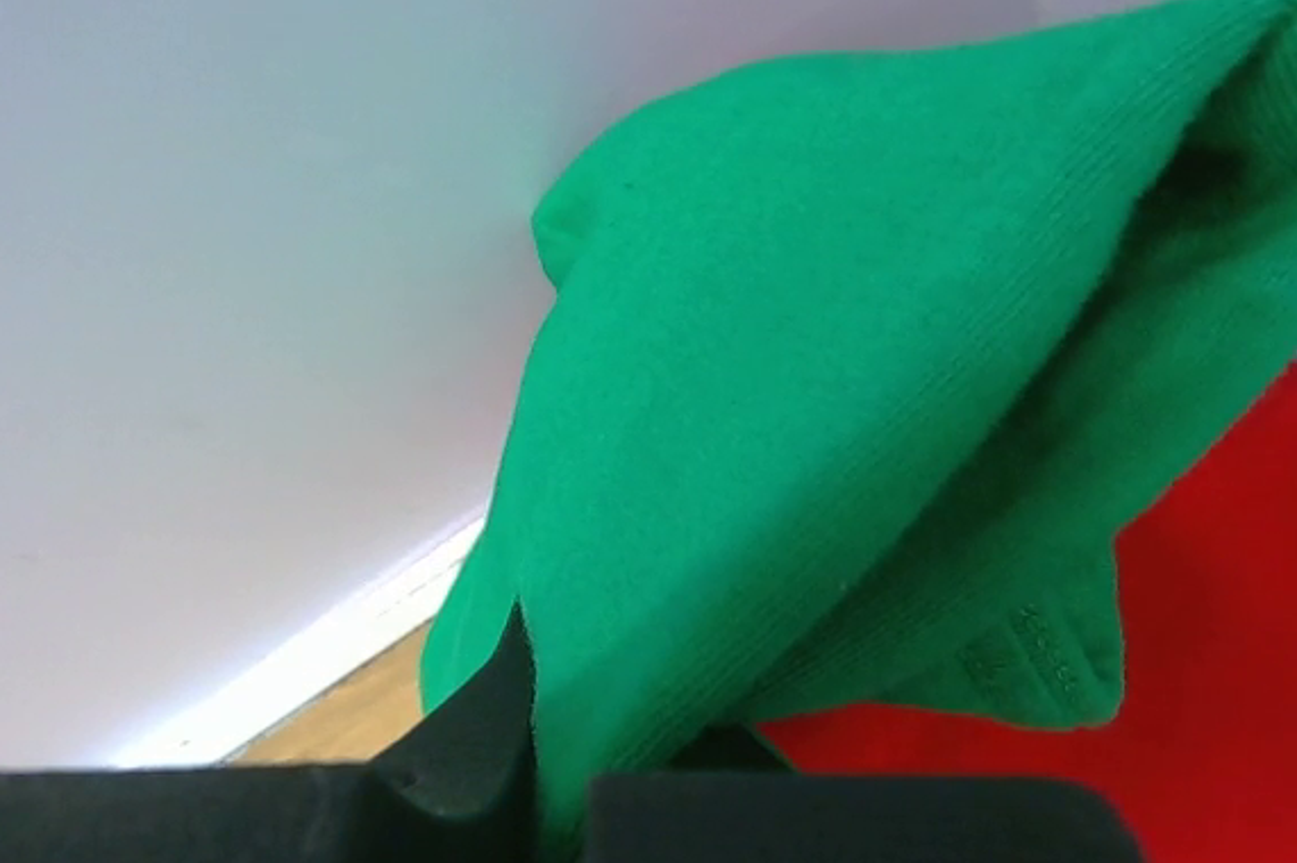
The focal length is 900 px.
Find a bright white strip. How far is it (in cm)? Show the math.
Pixel: (394, 605)
Edges: (293, 637), (325, 687)
Size in the image = sqrt((325 - 293)^2 + (687 - 637)^2) = 59 px
Actual size: about 3.1 cm
Distance = focal length * actual size / size in the image = 900 * 3.1 / 59 = 47.3 cm
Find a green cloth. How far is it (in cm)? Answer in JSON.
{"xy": [898, 321], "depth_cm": 9.4}
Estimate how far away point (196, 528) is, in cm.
33.6
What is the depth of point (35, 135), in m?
0.184
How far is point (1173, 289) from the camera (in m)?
0.118
